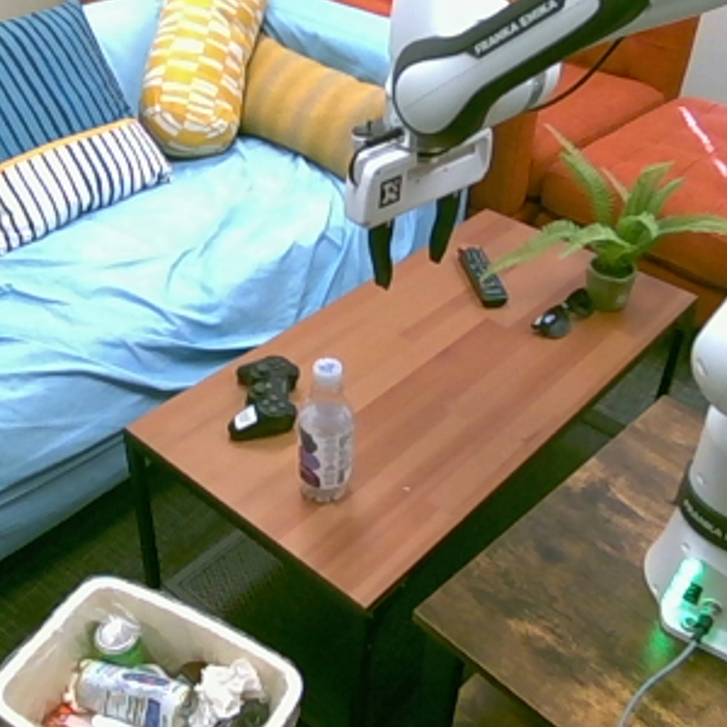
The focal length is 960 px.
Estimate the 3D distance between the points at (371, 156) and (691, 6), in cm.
35.0
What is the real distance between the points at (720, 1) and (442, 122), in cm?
23.6
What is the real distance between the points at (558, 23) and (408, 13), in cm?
20.8
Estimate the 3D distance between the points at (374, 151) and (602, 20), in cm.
30.3
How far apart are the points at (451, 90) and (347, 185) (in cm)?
20.5
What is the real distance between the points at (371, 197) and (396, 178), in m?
0.038
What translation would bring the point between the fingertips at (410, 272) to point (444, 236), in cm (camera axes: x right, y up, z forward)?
3.9, 4.2, -0.7
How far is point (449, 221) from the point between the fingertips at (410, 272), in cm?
7.4
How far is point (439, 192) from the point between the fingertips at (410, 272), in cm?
11.0
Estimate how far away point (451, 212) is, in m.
1.110
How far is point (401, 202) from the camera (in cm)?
102.8
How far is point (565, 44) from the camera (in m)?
0.755
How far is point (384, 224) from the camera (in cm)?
103.7
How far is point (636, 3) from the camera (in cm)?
71.9
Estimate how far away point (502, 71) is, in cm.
79.5
